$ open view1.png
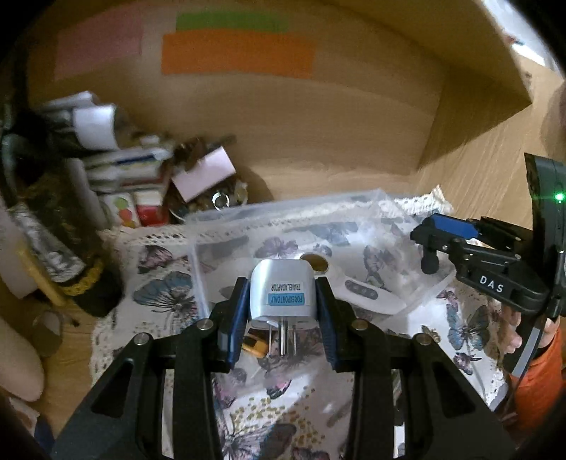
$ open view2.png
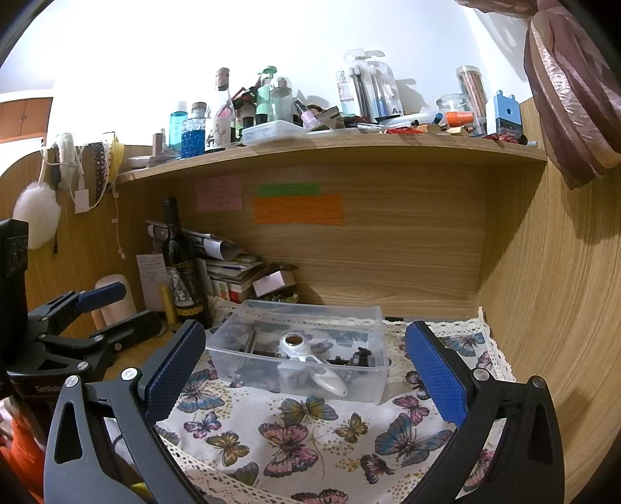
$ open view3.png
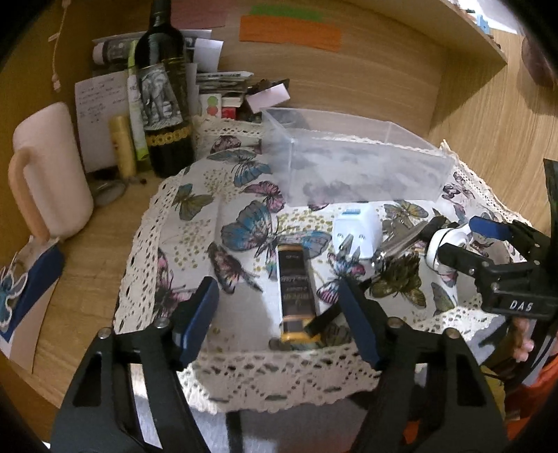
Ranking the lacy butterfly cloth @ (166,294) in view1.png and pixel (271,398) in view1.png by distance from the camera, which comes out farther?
the lacy butterfly cloth @ (166,294) in view1.png

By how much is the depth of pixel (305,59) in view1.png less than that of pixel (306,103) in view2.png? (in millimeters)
213 millimeters

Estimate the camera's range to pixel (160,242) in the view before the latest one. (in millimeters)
around 510 millimeters

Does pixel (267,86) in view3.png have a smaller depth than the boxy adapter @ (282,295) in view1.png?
nope

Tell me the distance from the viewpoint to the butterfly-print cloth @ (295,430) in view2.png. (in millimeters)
around 247 millimeters

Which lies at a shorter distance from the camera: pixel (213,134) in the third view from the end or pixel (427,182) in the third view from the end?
pixel (213,134) in the third view from the end

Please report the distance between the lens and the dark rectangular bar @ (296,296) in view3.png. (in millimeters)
around 132 millimeters

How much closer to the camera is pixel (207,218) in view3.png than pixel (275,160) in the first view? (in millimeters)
144 millimeters

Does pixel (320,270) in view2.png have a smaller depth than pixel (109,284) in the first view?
nope

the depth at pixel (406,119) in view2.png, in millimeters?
around 259 millimeters

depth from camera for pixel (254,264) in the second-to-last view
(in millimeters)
around 522 millimeters

